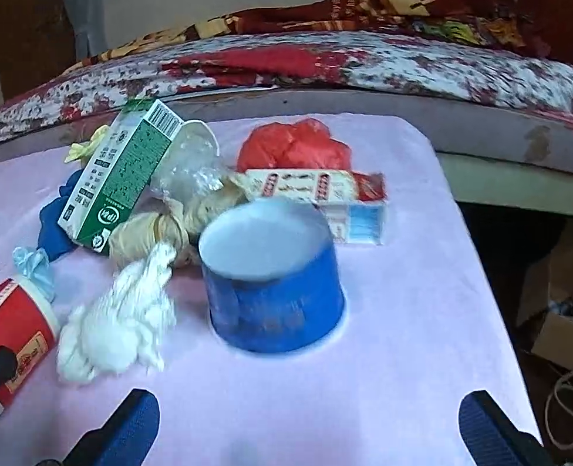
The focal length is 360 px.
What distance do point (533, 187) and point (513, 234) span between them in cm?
38.8

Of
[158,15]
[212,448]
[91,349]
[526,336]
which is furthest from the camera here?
[158,15]

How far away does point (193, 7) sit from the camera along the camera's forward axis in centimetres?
171.3

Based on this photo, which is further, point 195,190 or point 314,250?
point 195,190

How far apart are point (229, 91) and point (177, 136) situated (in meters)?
0.31

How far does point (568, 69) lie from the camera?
1.678 ft

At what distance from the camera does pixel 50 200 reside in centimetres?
38.3

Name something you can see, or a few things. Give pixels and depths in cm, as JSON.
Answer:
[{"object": "blue tub", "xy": [271, 287], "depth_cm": 16.0}]

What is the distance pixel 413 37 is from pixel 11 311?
1.30 metres

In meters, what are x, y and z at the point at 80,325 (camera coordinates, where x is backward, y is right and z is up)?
(-0.177, -0.119, -0.048)

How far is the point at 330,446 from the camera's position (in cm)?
13.7

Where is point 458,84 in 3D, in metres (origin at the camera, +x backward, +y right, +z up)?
(-0.509, 0.273, 0.253)

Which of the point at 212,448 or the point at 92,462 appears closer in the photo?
the point at 92,462

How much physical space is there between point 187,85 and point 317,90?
0.721 ft

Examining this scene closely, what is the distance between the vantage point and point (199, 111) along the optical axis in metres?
0.58

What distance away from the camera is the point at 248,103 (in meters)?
0.56

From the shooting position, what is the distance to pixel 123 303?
0.564 feet

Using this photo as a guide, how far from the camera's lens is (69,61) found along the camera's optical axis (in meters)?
1.79
